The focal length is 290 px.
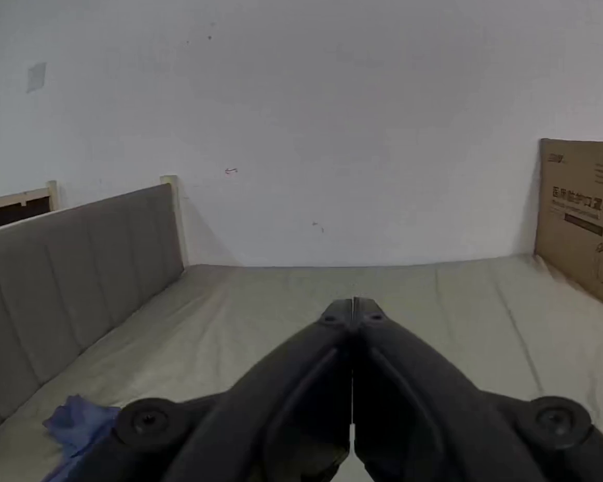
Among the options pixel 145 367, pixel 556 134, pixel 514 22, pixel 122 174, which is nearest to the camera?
pixel 145 367

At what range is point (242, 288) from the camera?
1033 millimetres

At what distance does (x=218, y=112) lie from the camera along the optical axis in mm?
1054

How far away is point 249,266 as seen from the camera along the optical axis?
4.056 feet

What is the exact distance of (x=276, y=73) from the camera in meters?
0.97

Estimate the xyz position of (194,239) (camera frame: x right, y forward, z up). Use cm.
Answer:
(-46.5, 124.7, -0.6)

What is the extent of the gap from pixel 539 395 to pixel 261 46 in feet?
4.36

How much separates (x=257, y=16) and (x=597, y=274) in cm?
153.6

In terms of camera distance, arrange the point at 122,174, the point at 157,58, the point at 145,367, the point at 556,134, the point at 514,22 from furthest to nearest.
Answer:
the point at 122,174 > the point at 157,58 > the point at 556,134 > the point at 514,22 > the point at 145,367

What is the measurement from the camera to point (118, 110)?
1.13 metres

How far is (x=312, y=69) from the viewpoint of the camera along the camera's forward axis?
0.95 meters

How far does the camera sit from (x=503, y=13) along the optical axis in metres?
0.72

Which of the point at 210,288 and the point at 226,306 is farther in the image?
the point at 210,288

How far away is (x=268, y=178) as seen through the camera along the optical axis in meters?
1.11

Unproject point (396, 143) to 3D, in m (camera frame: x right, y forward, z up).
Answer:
(0.342, 0.985, 0.349)

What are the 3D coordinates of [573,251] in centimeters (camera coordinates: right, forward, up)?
(93.7, 74.4, -9.3)

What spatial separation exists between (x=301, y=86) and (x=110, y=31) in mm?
1053

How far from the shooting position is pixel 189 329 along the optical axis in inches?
31.17

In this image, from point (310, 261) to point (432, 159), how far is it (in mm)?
616

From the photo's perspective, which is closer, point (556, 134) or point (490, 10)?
point (490, 10)

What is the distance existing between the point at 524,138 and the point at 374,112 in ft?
2.07

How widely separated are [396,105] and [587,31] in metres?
1.05

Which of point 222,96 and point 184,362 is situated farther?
point 222,96
